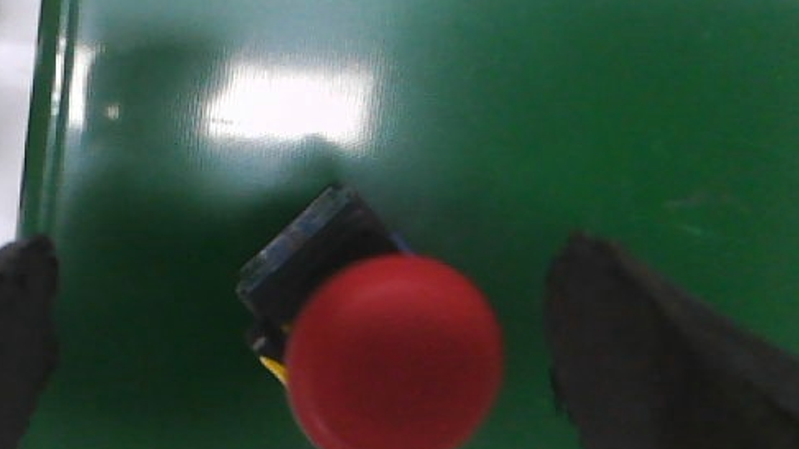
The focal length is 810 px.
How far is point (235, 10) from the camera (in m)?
0.205
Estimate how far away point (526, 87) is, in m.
0.219
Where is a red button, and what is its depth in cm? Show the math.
Position in the image: (395, 349)
Endpoints: (286, 364), (502, 364)
Size in pixels = 502 - 286 = 216 px
Actual size ~ 4.0 cm
Depth = focal length * actual size / size in pixels = 810 * 4.0 / 216 = 15.0 cm
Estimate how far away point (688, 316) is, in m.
0.084
